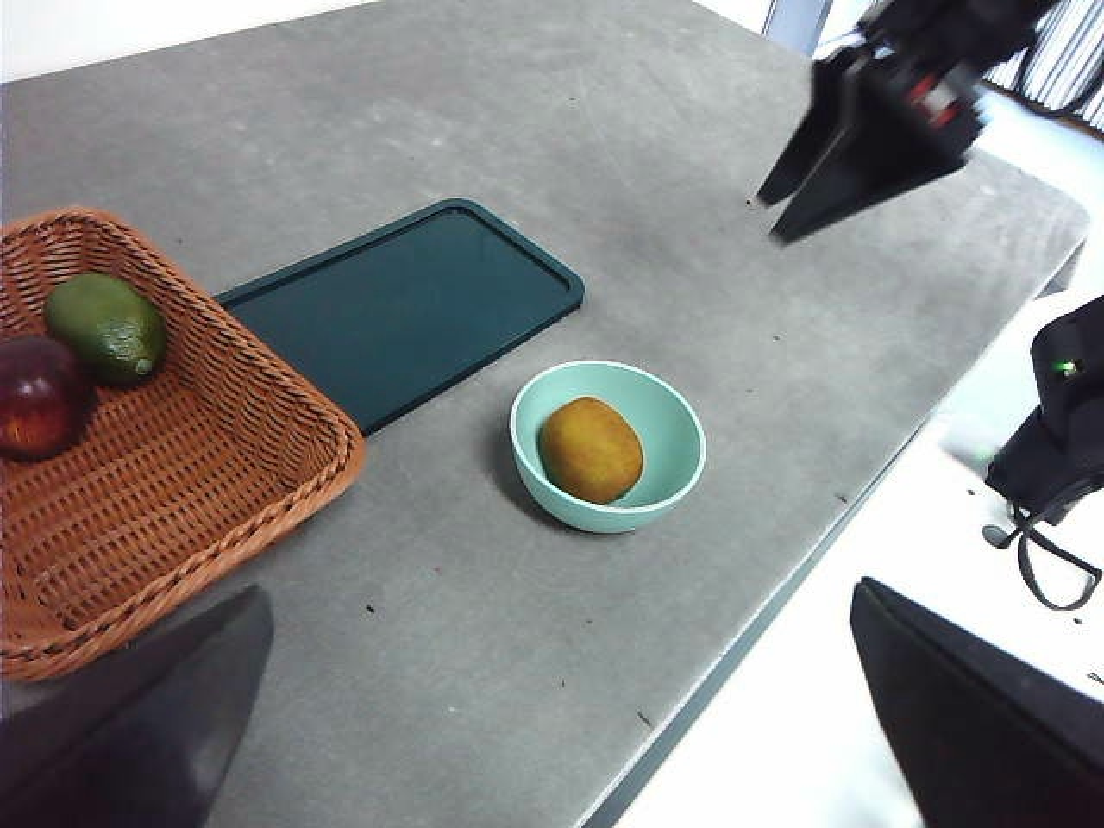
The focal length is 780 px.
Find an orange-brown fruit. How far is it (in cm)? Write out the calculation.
Location: (590, 449)
Edge pixels: (551, 414), (628, 491)
Span in the image = √((628 − 551)² + (491 − 414)²) = 109 px
Actual span ≈ 6.8 cm
Depth = focal length × actual span / span in the image = 780 × 6.8 / 109 = 48.7 cm
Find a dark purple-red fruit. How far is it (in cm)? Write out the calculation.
Location: (38, 394)
Edge pixels: (48, 338), (48, 457)
Span in the image = 457 − 338 = 119 px
Actual span ≈ 6.5 cm
Depth = focal length × actual span / span in the image = 780 × 6.5 / 119 = 42.6 cm
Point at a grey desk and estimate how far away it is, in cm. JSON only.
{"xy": [518, 121], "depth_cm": 80.7}
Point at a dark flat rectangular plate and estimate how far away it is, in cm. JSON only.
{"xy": [406, 306], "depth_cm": 59.0}
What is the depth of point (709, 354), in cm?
61.7
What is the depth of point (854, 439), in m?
0.580
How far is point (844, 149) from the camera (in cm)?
41.8
